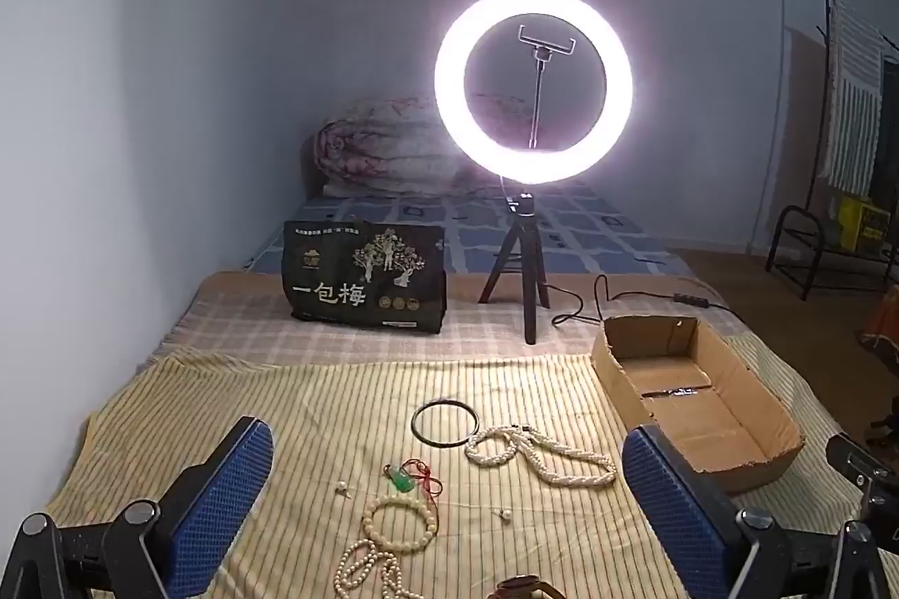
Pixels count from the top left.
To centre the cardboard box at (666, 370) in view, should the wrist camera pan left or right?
right
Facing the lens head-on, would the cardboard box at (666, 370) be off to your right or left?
left
